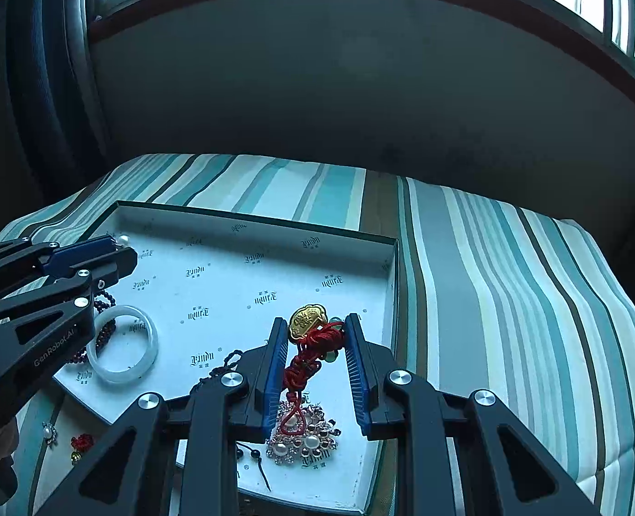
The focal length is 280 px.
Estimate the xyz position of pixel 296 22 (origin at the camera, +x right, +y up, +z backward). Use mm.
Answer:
(-44, 496, -435)

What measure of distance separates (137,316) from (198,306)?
0.056 meters

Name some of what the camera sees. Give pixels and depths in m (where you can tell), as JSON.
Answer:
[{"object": "striped cloth", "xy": [519, 270], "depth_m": 0.283}, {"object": "red trinket", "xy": [82, 442]}]

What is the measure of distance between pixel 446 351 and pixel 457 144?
0.550m

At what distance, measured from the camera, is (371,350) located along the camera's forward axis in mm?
93

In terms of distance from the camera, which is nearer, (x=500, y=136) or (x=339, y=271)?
(x=339, y=271)

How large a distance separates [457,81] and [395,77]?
0.460 ft

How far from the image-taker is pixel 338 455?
147 millimetres

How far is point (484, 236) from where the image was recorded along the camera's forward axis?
0.326 m

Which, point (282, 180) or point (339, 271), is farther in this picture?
point (282, 180)

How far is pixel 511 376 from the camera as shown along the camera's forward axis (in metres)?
0.179

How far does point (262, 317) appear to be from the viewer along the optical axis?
0.221 metres

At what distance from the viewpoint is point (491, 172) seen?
0.590 metres

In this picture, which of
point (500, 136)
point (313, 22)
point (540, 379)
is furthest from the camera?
point (500, 136)

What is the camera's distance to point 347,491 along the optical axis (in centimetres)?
13.0

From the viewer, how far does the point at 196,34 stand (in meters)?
0.463

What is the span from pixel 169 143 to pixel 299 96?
424mm

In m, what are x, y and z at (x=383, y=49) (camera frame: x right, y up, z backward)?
(0.138, 0.431, -0.451)
